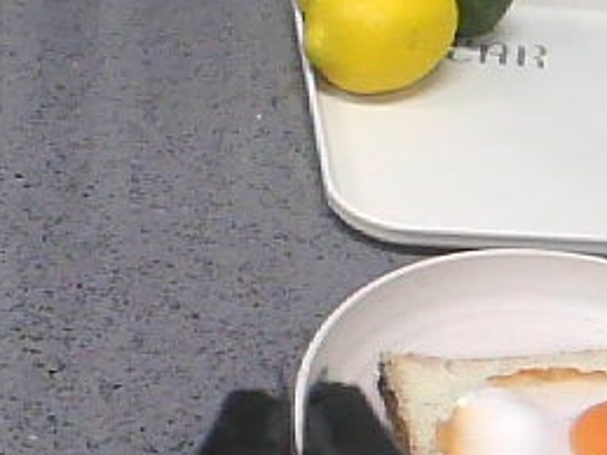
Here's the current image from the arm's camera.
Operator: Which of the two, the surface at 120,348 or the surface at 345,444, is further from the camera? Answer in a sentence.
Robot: As for the surface at 120,348 and the surface at 345,444, the farther away is the surface at 120,348.
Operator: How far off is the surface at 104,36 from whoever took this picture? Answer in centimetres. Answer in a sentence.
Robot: Looking through the camera, the surface at 104,36 is about 59.8 centimetres away.
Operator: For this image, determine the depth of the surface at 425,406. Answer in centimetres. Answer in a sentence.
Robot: The image puts the surface at 425,406 at a depth of 36.8 centimetres.
